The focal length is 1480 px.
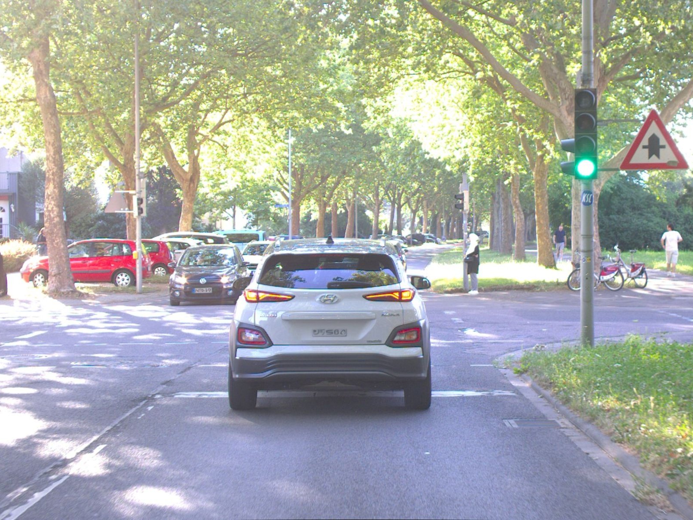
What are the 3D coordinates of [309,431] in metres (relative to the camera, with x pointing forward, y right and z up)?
(11.99, -0.30, -1.38)

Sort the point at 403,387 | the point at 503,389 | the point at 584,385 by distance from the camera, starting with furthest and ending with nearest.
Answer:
the point at 503,389 > the point at 584,385 > the point at 403,387

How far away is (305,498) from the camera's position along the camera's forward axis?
871 cm

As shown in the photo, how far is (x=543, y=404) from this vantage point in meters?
14.0

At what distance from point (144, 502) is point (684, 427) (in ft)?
13.5

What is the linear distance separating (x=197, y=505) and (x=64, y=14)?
3428 cm

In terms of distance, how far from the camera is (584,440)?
11.5m

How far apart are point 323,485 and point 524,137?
176ft

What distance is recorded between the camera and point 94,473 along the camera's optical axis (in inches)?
383

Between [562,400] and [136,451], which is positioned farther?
[562,400]

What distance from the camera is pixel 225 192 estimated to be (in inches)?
2653

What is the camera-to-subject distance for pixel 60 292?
40464 millimetres

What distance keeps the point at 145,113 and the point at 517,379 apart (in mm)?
35590

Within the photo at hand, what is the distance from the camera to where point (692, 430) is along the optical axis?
10645 mm

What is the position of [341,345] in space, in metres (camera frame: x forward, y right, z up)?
(12.42, -0.04, -0.71)

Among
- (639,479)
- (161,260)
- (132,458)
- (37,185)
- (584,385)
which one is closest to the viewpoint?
(639,479)

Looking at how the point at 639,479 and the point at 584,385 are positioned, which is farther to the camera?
the point at 584,385

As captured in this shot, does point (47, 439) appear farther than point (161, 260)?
No

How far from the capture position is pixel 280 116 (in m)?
57.3

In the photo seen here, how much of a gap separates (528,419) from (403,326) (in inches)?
54.9

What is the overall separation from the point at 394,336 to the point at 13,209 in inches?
2567

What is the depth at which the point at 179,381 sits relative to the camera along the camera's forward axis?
1630cm

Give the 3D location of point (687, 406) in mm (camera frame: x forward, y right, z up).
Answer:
(11876, 2733, -1165)
